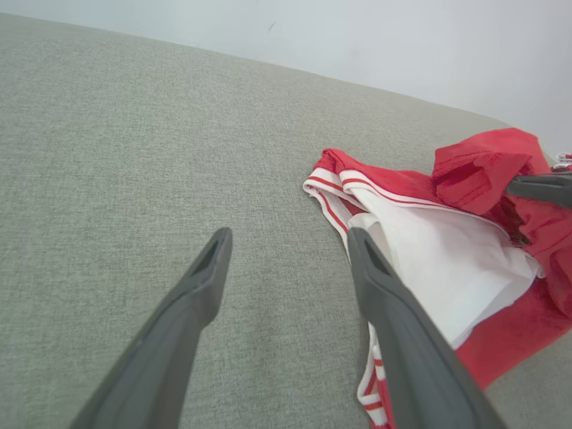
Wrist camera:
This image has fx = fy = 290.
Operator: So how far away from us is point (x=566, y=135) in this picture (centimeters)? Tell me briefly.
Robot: About 93.5cm from the camera.
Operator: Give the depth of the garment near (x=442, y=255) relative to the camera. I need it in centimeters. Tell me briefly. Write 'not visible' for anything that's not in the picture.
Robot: Roughly 18.4cm from the viewpoint.
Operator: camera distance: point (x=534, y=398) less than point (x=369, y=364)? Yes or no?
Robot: No.
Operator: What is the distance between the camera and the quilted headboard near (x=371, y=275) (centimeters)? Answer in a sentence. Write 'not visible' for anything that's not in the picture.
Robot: not visible
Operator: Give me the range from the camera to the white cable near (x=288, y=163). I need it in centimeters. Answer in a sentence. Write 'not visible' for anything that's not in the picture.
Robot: not visible
